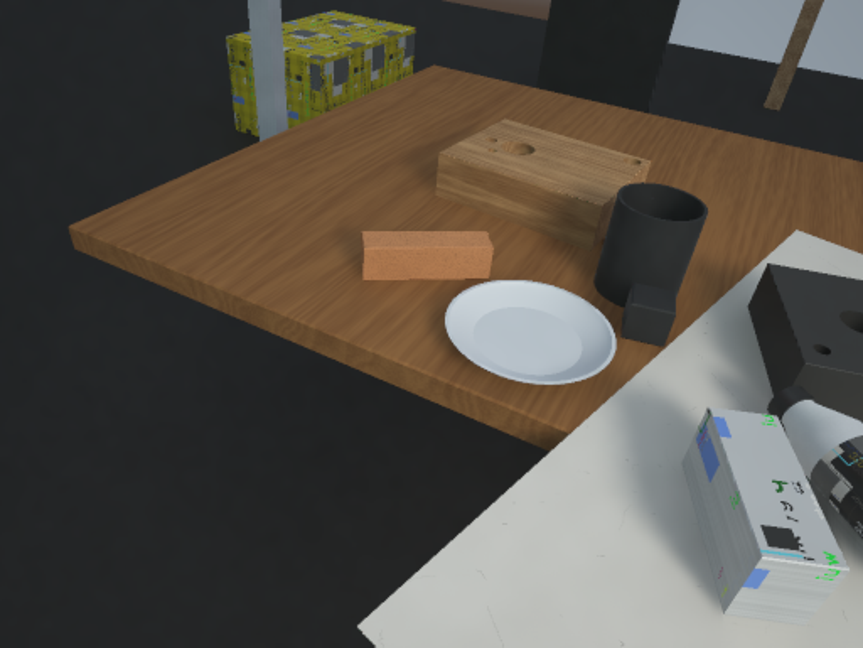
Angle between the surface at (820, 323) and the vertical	90 degrees
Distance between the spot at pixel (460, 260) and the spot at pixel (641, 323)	17 cm
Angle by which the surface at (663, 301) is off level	1 degree
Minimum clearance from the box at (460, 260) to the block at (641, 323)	13 cm
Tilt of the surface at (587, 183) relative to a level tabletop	0 degrees
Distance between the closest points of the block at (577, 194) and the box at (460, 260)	10 cm
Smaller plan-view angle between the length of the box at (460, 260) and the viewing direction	78 degrees
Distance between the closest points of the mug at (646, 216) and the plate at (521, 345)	4 cm
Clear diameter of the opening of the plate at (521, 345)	14 cm
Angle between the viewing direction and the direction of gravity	53 degrees
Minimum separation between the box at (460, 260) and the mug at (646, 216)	10 cm
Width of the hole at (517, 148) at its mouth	4 cm
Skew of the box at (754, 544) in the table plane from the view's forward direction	3 degrees
